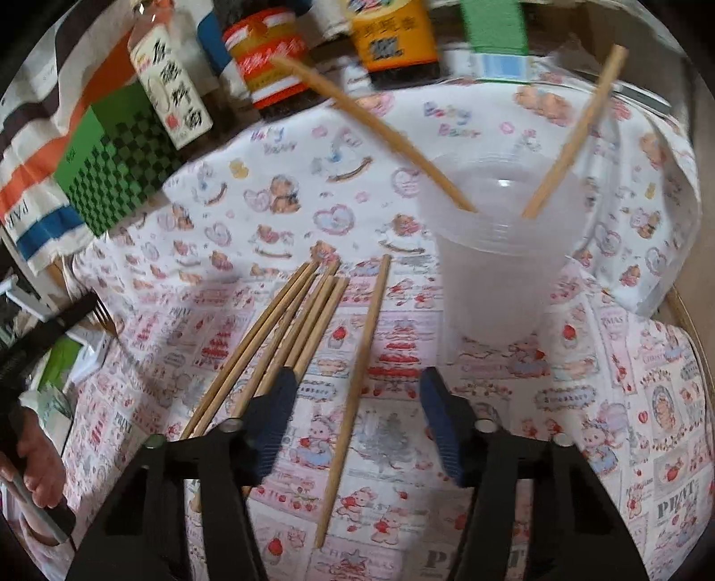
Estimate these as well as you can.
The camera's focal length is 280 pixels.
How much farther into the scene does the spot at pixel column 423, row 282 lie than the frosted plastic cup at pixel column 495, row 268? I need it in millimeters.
Approximately 119 millimetres.
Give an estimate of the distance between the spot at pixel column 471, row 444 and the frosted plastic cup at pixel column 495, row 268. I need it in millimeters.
Roughly 74 millimetres.
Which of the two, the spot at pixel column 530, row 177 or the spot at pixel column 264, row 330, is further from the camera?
The spot at pixel column 264, row 330 lies farther out.
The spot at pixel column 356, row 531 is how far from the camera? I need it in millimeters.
The camera is 115 millimetres from the spot at pixel column 356, row 531.
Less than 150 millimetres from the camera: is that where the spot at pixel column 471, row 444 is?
yes
